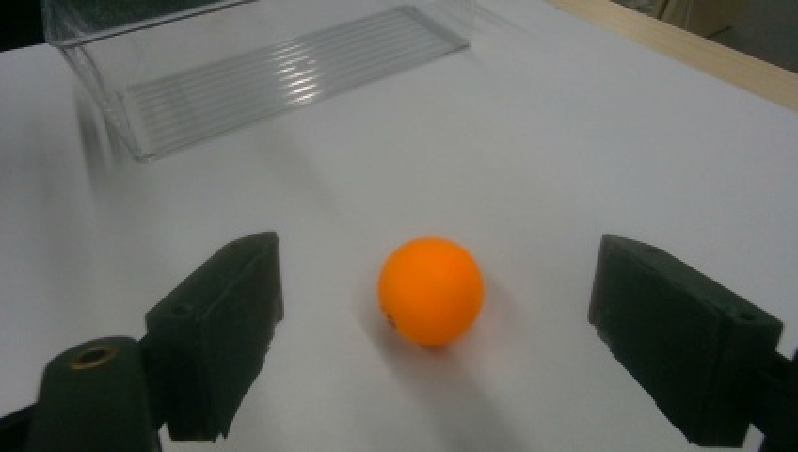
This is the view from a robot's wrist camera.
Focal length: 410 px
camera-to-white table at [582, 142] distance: 244 millimeters
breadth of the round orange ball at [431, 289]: 39 millimeters
